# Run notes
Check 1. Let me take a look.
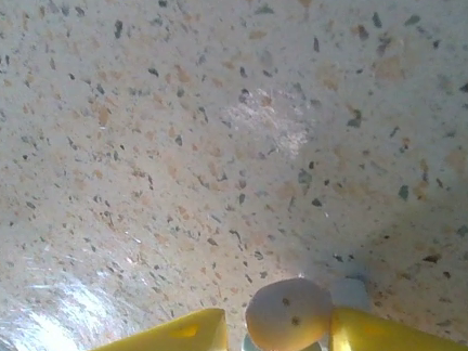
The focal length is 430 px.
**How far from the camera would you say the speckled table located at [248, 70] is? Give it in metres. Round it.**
It's roughly 0.09 m from the lens.

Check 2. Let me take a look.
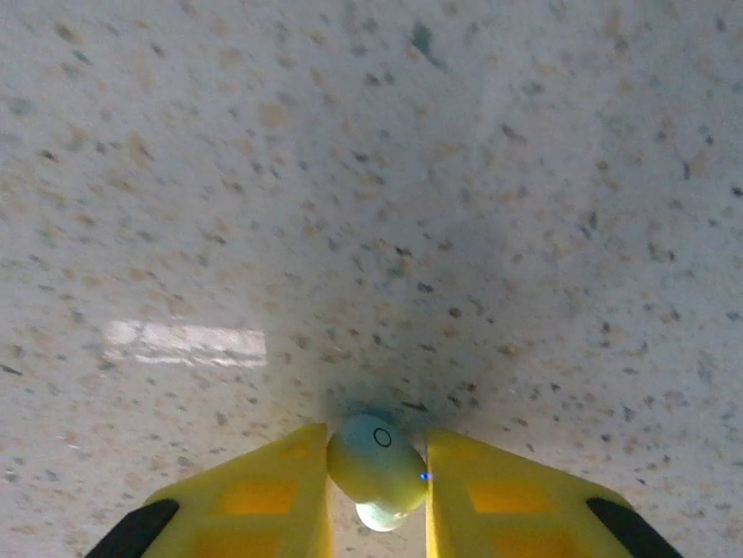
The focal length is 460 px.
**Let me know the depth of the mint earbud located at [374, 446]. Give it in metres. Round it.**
Depth: 0.09 m.

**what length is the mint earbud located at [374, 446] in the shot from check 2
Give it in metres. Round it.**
Looks like 0.02 m.

